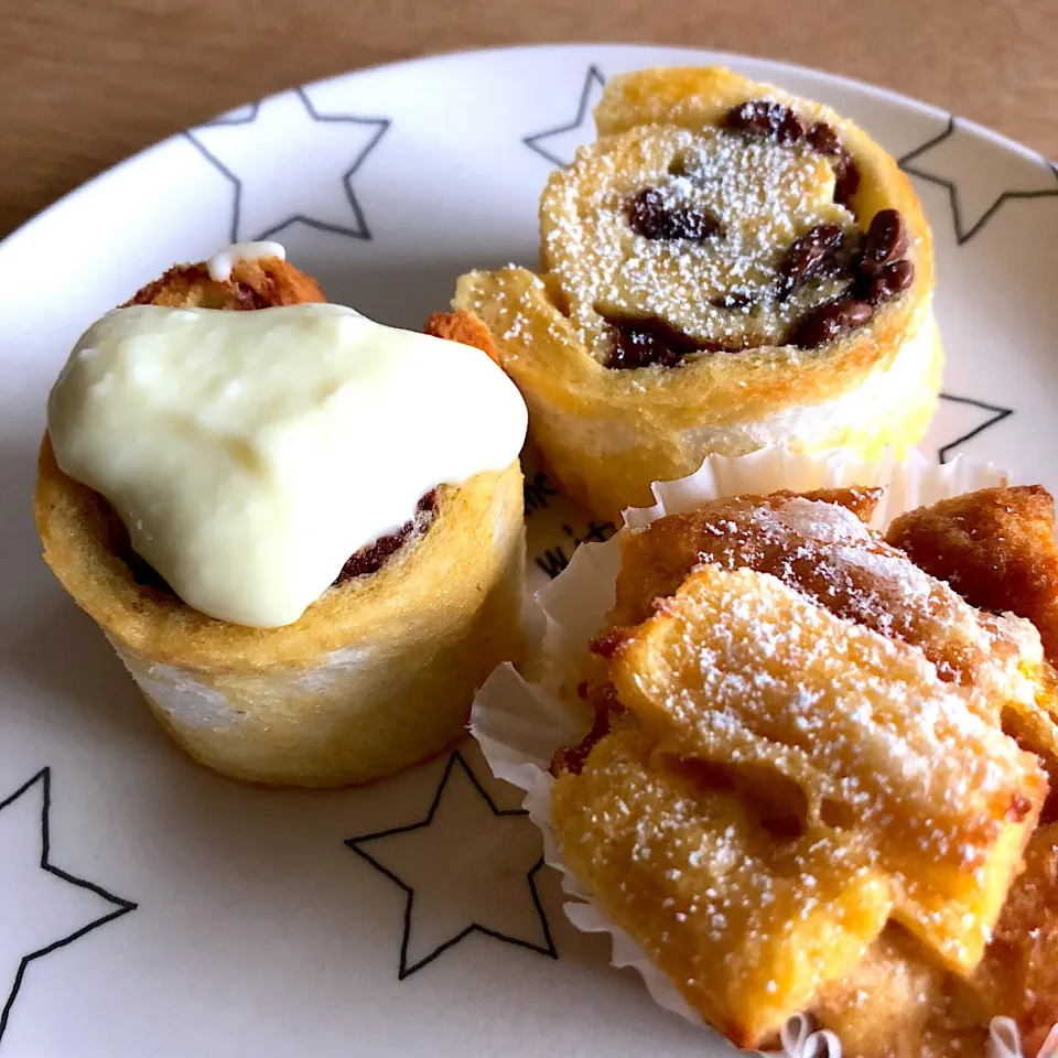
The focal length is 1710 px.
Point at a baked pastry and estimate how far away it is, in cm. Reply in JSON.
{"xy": [285, 521], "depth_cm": 19.4}
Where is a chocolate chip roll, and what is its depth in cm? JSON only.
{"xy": [718, 290], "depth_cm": 23.9}
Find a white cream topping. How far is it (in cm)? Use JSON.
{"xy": [272, 440], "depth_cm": 19.6}
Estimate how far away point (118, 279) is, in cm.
26.8
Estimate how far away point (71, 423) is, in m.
0.203
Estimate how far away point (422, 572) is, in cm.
20.6
